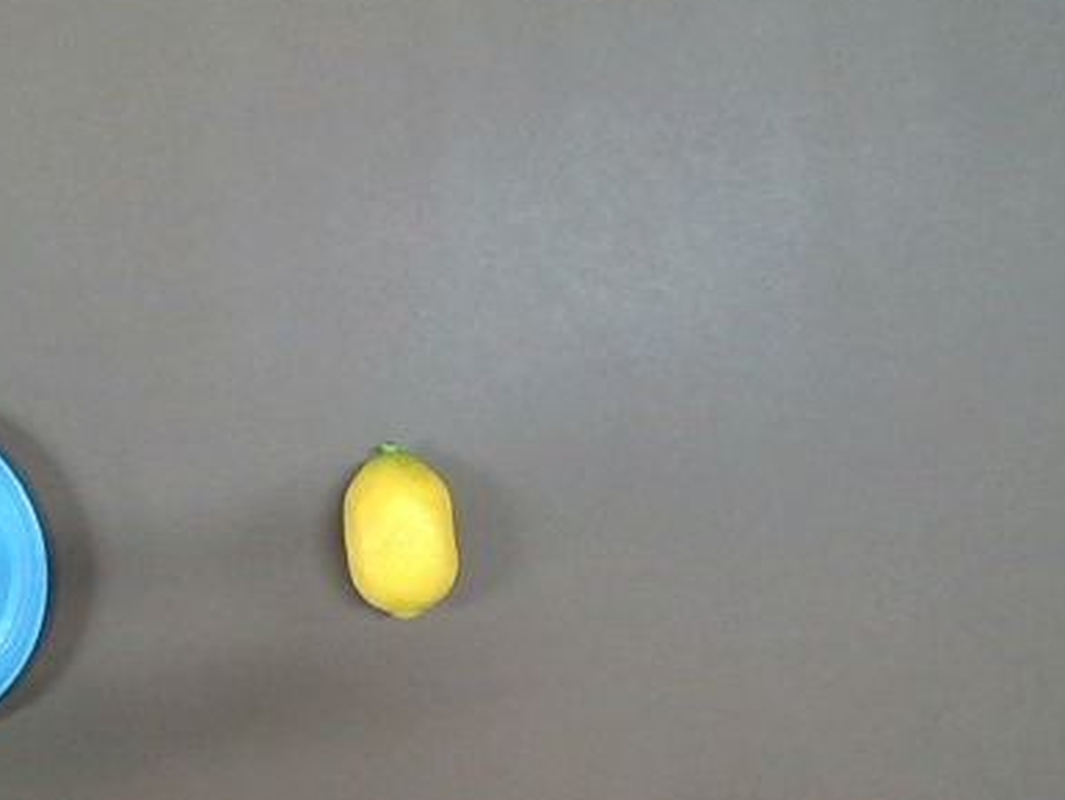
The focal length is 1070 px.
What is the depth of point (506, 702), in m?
0.626
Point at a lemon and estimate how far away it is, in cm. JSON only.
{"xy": [398, 522], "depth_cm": 55.3}
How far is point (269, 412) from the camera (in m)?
0.611
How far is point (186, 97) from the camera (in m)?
0.593
